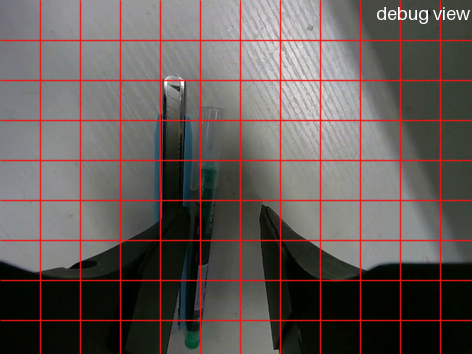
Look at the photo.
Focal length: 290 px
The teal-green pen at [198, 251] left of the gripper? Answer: Yes
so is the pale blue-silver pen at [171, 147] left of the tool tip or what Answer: Yes
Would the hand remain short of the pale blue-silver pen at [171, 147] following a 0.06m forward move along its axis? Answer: No
